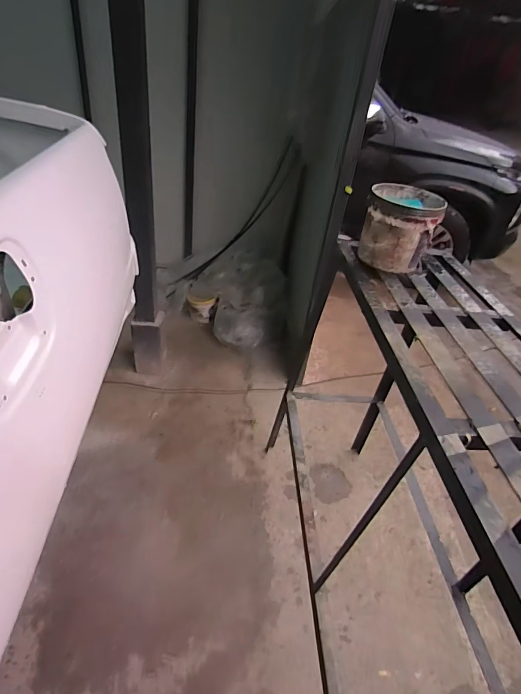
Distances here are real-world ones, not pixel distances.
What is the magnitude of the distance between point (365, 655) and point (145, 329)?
5.732 ft

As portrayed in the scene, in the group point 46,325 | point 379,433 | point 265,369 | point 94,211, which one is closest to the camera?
point 46,325

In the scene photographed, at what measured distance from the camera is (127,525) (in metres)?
1.666

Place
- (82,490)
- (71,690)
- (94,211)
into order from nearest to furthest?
(94,211) → (71,690) → (82,490)

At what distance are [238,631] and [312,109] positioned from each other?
2.596 m

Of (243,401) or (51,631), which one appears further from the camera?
(243,401)

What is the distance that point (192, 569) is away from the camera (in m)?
1.572

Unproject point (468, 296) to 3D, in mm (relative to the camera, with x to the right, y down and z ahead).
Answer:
(572, -139, 1069)

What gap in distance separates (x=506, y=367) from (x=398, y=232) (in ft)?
1.426

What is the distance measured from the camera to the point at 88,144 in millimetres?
975

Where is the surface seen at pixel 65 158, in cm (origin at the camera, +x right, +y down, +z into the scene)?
(-42.9, -41.5, 85.5)

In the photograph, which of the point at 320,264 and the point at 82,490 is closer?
the point at 82,490

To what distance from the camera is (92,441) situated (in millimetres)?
1887

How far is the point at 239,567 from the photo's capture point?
1559 millimetres

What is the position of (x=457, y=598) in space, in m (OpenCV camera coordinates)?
(0.584, 0.745, 1.152)

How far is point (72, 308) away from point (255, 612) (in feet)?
4.192

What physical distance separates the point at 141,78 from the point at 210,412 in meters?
1.612

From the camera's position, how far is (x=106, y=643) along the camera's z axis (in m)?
1.340

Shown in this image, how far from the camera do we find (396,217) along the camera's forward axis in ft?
3.260

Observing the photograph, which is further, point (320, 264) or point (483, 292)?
point (320, 264)

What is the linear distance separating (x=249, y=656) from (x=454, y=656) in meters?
0.735

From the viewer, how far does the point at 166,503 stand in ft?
5.789

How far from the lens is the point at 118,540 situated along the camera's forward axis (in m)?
1.617
